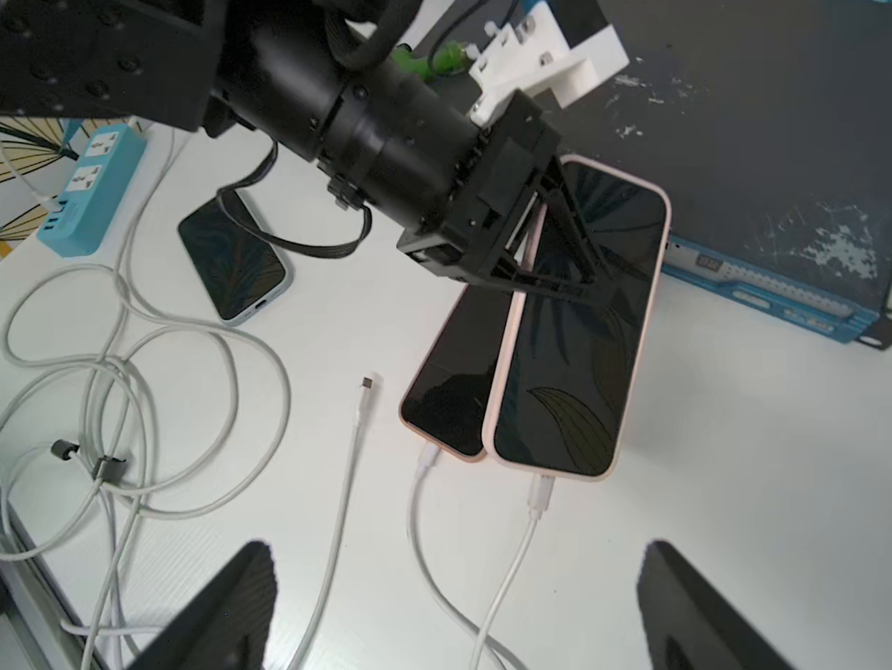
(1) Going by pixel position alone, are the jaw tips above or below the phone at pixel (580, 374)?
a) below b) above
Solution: a)
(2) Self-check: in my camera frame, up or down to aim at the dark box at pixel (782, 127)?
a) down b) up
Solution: b)
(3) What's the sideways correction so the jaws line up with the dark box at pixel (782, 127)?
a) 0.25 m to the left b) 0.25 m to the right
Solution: b)
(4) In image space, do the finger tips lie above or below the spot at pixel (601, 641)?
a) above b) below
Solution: a)
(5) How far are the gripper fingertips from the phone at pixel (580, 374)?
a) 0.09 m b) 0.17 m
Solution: b)
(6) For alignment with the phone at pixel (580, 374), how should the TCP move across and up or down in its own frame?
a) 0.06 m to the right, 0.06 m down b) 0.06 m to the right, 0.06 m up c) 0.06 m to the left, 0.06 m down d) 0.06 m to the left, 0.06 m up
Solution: a)
